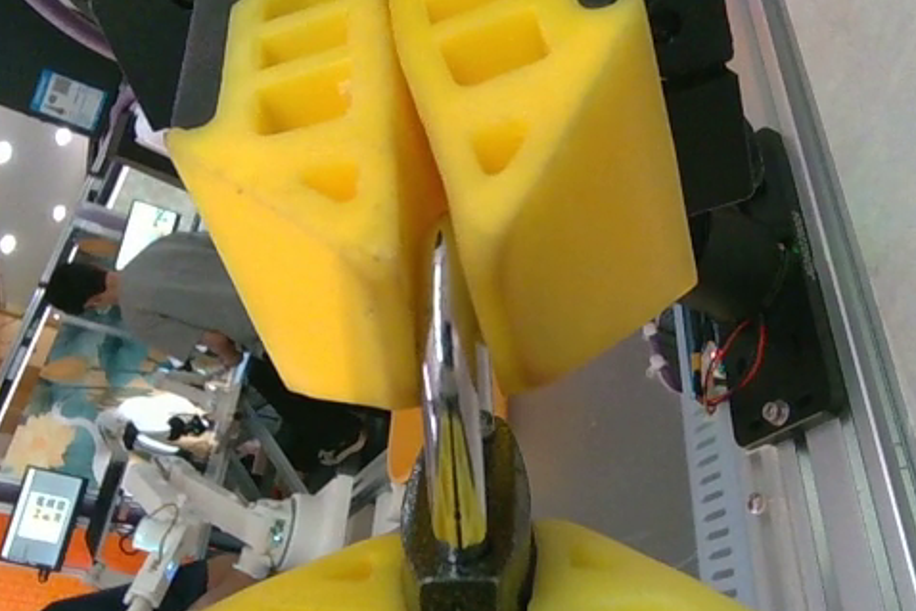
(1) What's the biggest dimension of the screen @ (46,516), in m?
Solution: 0.34 m
